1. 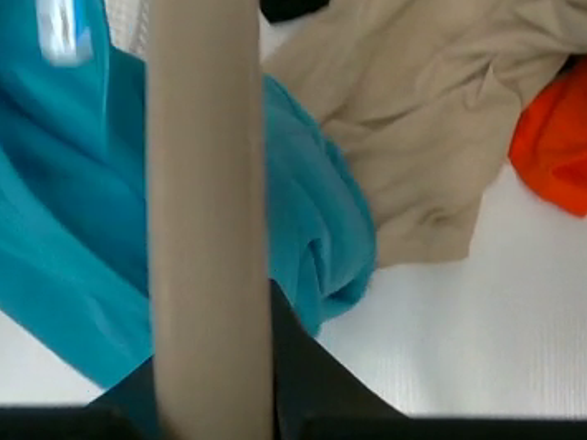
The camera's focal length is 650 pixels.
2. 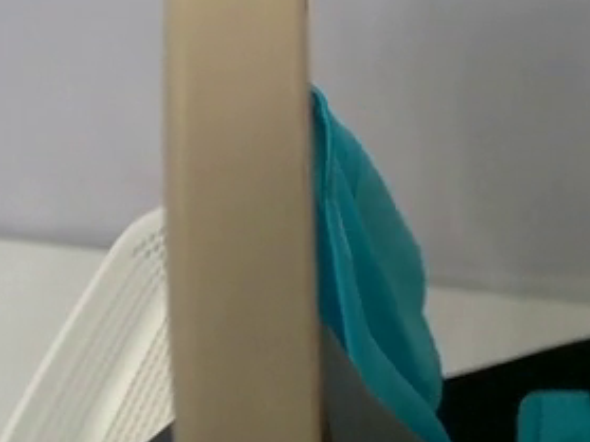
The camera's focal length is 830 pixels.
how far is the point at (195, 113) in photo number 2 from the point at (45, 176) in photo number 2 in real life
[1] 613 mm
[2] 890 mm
2
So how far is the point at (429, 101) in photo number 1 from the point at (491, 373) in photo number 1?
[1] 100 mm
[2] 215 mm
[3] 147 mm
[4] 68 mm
2
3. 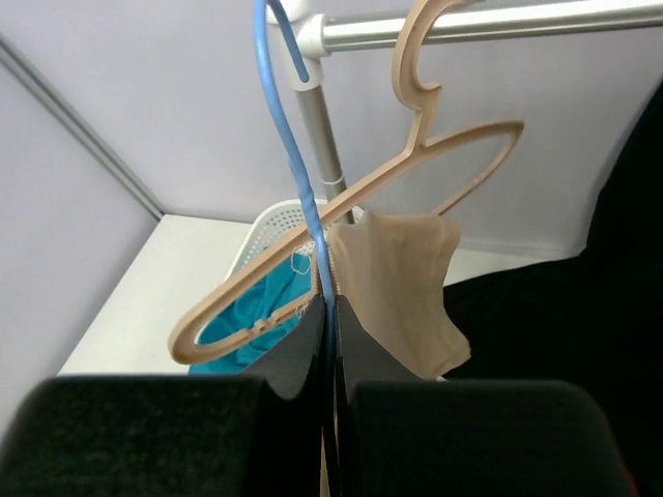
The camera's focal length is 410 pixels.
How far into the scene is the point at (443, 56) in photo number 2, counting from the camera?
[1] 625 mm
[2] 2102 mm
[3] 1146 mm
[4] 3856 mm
1
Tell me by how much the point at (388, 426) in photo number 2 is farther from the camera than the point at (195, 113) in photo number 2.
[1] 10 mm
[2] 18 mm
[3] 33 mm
3
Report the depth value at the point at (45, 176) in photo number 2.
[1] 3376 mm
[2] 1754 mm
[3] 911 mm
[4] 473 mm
3
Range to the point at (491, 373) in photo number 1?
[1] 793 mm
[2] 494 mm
2
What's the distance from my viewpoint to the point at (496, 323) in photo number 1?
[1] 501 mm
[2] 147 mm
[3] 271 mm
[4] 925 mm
1
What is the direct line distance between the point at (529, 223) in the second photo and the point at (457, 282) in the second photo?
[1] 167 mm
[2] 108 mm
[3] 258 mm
2
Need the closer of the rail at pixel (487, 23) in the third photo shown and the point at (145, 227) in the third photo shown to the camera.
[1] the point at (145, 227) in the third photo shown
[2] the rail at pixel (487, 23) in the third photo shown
2
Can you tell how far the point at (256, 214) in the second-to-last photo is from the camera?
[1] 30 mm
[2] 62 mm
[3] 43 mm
2
